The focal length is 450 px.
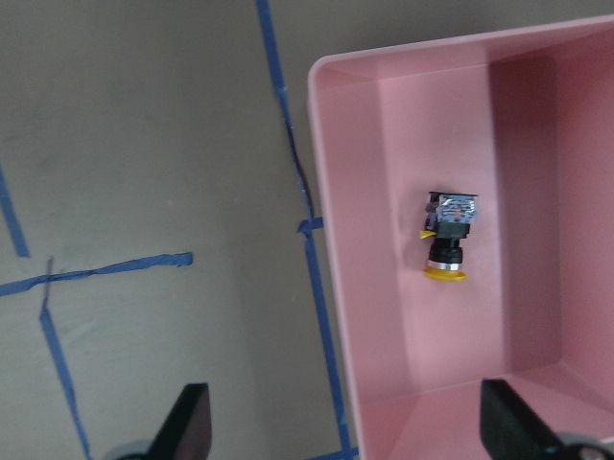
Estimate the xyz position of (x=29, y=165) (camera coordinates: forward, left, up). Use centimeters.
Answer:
(36.1, 22.7, 5.4)

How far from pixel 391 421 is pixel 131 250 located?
10.95 inches

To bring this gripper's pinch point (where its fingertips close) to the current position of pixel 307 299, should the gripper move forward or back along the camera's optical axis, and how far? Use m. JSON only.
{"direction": "forward", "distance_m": 0.245}

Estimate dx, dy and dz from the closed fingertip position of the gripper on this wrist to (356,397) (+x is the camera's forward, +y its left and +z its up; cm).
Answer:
(17.7, -2.4, -6.8)

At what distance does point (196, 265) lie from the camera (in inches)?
15.38

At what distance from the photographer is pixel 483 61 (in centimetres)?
36.7

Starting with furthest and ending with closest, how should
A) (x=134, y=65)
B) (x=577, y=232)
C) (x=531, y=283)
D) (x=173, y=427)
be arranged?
(x=531, y=283) > (x=577, y=232) > (x=134, y=65) > (x=173, y=427)

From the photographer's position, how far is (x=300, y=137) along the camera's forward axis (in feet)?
1.236

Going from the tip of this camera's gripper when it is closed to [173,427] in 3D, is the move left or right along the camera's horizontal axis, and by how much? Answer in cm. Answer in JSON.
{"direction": "left", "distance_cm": 4.8}

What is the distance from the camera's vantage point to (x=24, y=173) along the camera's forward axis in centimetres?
36.2

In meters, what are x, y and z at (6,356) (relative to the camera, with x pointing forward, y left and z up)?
(0.389, 0.265, -0.110)

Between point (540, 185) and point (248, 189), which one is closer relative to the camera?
point (248, 189)

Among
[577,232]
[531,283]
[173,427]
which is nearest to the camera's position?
[173,427]

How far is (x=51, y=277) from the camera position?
14.96 inches

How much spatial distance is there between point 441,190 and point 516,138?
8.1 centimetres

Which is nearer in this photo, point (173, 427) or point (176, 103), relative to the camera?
point (173, 427)

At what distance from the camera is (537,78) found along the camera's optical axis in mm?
387

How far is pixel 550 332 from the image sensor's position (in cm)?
43.8

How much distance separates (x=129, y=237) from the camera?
1.248 ft

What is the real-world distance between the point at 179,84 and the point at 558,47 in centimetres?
31.0

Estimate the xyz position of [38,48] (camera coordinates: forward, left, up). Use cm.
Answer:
(34.6, 21.0, 14.3)

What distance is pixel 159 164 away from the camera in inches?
14.62

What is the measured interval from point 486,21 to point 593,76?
96 mm

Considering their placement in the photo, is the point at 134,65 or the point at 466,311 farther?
the point at 466,311

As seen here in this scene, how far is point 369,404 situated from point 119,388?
0.767 feet

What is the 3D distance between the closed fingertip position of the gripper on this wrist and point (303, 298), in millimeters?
245

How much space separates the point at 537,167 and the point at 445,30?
14.8 cm
